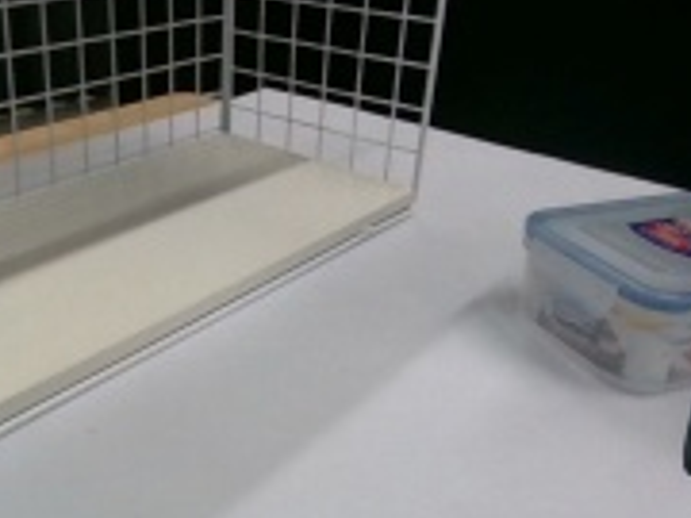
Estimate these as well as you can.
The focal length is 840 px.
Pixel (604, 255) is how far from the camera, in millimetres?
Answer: 370 mm.
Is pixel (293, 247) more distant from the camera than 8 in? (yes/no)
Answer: Yes.
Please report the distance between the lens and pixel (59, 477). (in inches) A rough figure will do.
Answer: 11 in.
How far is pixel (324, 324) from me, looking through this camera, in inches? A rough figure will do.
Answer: 16 in.
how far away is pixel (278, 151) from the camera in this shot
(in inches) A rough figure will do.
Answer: 22 in.
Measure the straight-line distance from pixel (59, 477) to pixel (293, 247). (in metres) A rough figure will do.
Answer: 0.19 m.
